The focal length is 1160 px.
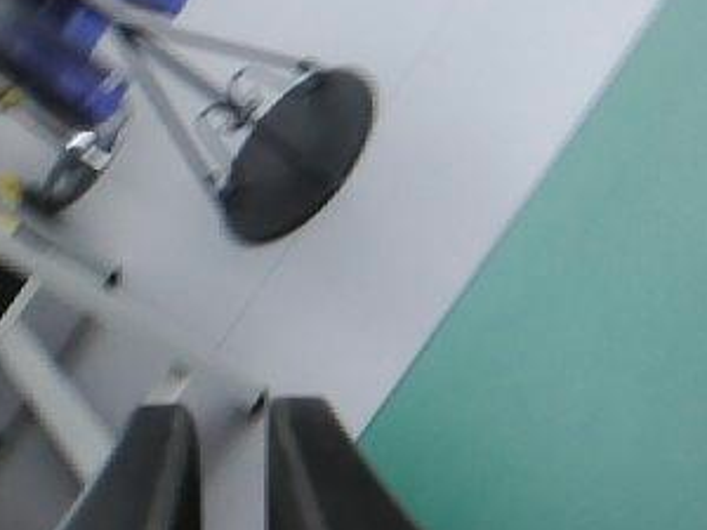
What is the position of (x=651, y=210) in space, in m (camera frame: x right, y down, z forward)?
(0.145, -0.028, 0.597)

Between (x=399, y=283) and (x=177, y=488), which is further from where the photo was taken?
(x=399, y=283)

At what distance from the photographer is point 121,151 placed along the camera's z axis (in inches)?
122.22

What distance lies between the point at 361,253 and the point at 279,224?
0.972 feet

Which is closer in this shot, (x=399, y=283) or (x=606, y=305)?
(x=606, y=305)

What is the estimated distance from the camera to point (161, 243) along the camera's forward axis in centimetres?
261.4

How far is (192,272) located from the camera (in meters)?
2.425

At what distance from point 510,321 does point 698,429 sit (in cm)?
13.4

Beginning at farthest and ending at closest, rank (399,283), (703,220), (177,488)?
1. (399,283)
2. (703,220)
3. (177,488)

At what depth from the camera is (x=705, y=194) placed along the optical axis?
0.579 metres

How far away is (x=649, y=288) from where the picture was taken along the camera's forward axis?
57.2 centimetres

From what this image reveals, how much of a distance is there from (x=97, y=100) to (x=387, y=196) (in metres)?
0.621

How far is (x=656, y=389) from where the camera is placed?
0.538 m

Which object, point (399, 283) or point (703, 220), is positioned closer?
point (703, 220)

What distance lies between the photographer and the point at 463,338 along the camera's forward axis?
2.107ft

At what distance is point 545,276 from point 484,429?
0.286ft

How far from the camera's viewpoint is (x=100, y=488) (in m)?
0.098

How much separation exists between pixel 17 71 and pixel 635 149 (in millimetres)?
1749

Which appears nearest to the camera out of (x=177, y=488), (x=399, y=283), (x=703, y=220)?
(x=177, y=488)

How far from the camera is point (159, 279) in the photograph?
2.513 metres

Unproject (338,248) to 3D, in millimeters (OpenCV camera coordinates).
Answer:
(-27, -29, 2063)

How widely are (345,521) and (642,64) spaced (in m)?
0.603

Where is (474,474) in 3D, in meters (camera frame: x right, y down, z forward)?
(0.057, 0.101, 0.585)
